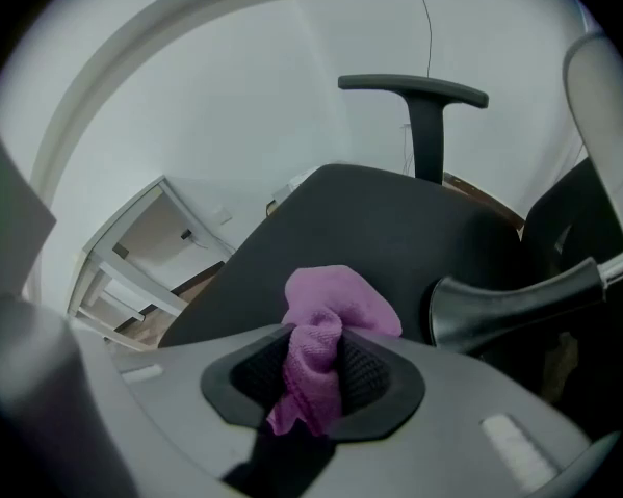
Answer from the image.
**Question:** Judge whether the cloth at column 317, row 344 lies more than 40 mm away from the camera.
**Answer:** yes

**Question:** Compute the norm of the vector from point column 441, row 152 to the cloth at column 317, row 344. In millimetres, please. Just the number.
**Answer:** 329

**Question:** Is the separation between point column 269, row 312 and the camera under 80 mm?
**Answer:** no

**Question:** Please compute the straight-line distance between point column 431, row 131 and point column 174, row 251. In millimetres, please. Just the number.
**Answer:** 1317

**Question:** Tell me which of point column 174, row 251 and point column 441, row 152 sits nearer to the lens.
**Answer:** point column 441, row 152

